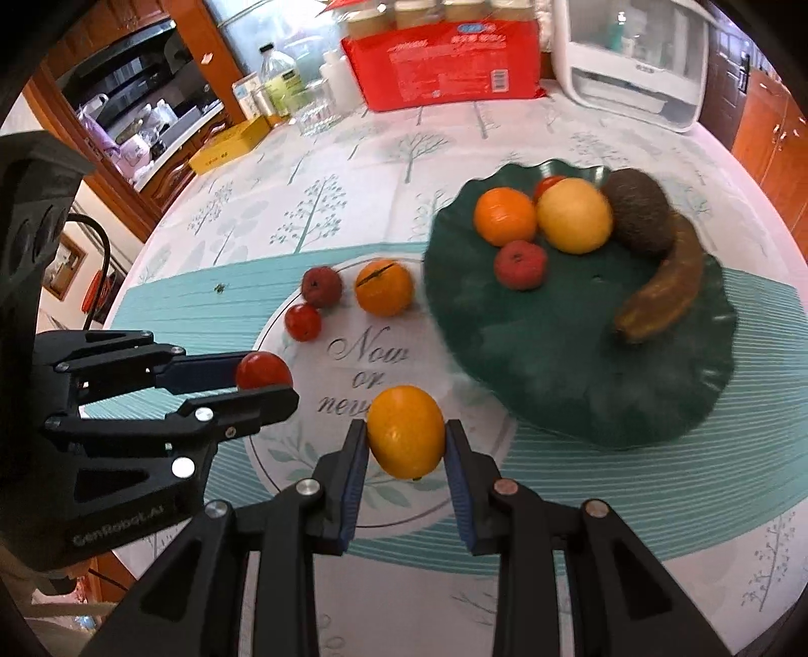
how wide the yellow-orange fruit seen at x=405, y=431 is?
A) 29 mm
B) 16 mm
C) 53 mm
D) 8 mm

A) 29 mm

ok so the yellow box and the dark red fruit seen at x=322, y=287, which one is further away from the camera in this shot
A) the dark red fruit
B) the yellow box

B) the yellow box

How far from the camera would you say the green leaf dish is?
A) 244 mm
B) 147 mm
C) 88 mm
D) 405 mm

B) 147 mm

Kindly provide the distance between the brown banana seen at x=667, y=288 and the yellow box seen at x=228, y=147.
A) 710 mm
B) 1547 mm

A) 710 mm

